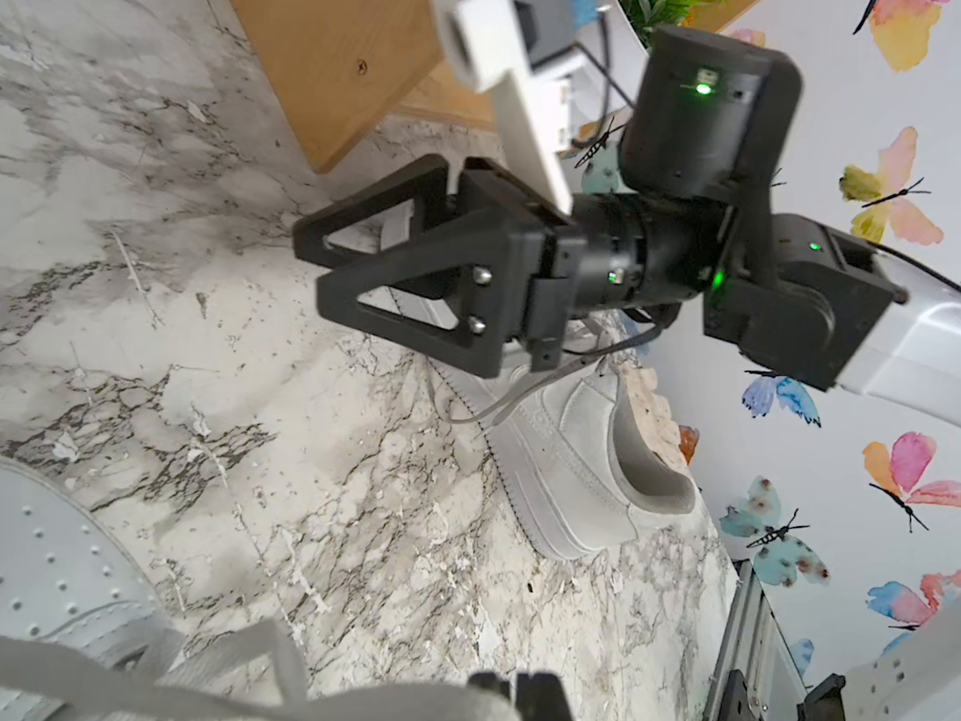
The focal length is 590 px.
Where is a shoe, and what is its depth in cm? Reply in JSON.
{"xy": [588, 485], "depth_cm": 40.1}
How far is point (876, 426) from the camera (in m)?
0.72
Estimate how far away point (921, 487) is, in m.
0.71
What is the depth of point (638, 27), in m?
0.53
